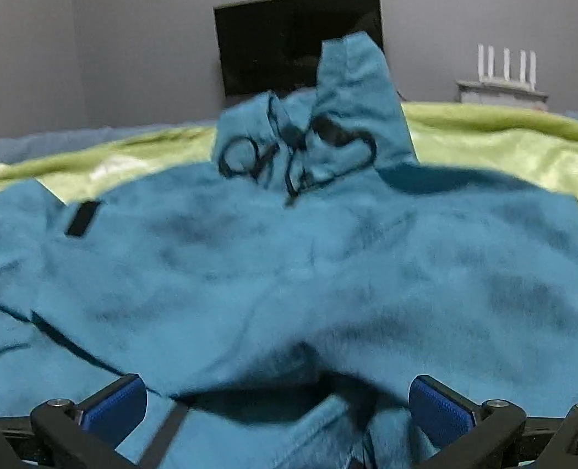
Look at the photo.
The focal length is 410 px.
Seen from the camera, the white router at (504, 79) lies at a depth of 164 cm.
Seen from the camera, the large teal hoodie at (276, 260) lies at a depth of 38 cm.
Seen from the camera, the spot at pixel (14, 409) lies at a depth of 21 cm.
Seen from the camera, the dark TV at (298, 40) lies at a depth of 179 cm.
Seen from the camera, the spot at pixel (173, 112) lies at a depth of 227 cm.
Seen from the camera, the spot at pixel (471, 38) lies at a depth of 163 cm.
